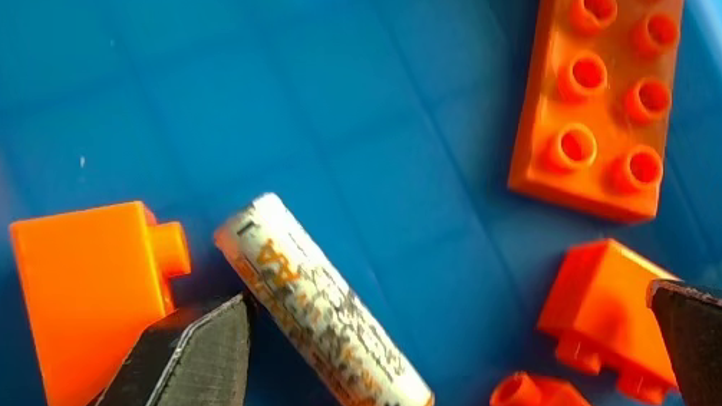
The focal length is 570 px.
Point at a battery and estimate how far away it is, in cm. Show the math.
Location: (287, 271)
Opposite edges: (295, 344), (357, 295)
Span in pixels = sqrt((357 - 295)**2 + (344 - 295)**2) = 79 px
Real span ~ 1.3 cm
Depth = focal length * real span / span in pixels = 570 * 1.3 / 79 = 9.4 cm
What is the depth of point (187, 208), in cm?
10.6
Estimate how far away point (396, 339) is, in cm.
11.2
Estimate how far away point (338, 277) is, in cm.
9.9
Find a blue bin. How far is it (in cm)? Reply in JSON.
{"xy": [188, 66], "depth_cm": 10.9}
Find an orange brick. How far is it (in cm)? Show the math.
Location: (593, 125)
Opposite edges: (533, 56), (672, 81)
Span in pixels = sqrt((672 - 533)**2 + (81 - 56)**2) = 141 px
Real span ~ 3.0 cm
Depth = focal length * real span / span in pixels = 570 * 3.0 / 141 = 12.1 cm
